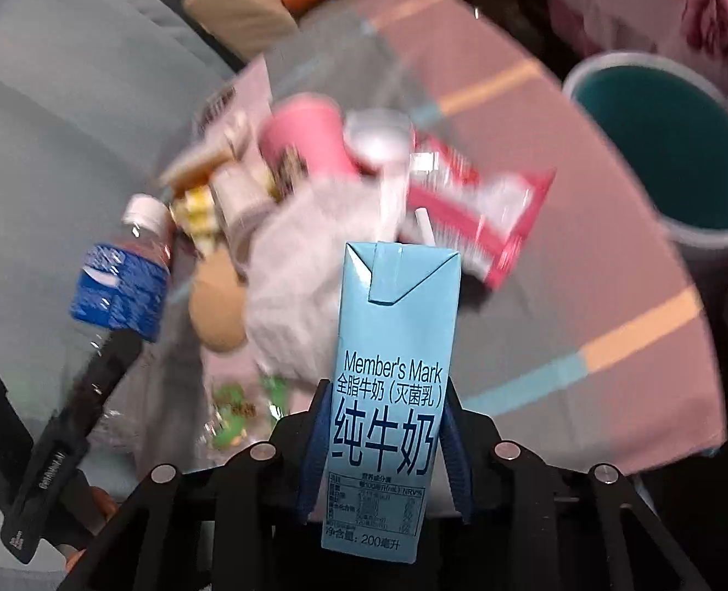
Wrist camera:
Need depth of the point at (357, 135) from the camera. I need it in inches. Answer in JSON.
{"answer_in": 9.0}

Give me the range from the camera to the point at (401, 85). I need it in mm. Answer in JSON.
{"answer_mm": 260}

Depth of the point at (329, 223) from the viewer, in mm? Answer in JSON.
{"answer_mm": 185}

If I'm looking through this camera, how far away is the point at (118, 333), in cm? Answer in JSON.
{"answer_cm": 14.6}

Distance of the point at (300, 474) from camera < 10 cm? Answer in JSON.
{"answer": true}

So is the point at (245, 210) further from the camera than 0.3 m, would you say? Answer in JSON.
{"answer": false}

